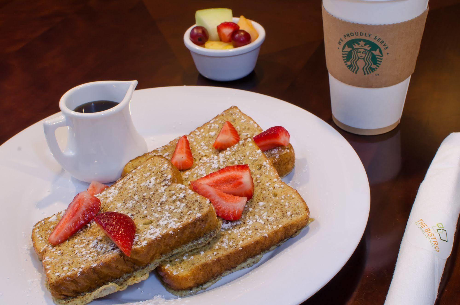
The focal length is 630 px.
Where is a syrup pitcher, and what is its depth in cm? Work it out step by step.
Location: (96, 130)
Opposite edges: (86, 181), (105, 81)
Size in the image = sqrt((105 - 86)^2 + (181 - 81)^2) = 102 px
True size: about 8.3 cm
Distance from the camera = focal length * true size / size in the image = 630 * 8.3 / 102 = 51.3 cm
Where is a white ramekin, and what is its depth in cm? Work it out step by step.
Location: (226, 57)
Opposite edges: (193, 61), (258, 54)
Size in the image = sqrt((258 - 193)^2 + (61 - 54)^2) = 65 px
True size: about 6.5 cm
Distance from the camera = focal length * true size / size in the image = 630 * 6.5 / 65 = 63.0 cm
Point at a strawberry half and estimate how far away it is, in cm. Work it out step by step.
Location: (231, 180)
Opposite edges: (197, 179), (253, 183)
Size in the image = sqrt((253 - 197)^2 + (183 - 179)^2) = 56 px
True size: about 4.3 cm
Distance from the camera = focal length * true size / size in the image = 630 * 4.3 / 56 = 48.4 cm
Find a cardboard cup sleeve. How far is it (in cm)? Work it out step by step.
Location: (372, 50)
Opposite edges: (326, 51), (419, 48)
Size in the image = sqrt((419 - 326)^2 + (51 - 48)^2) = 93 px
True size: about 7.5 cm
Distance from the camera = focal length * true size / size in the image = 630 * 7.5 / 93 = 50.8 cm
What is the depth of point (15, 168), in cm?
53.0
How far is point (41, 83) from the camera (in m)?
0.67
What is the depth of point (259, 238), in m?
0.45
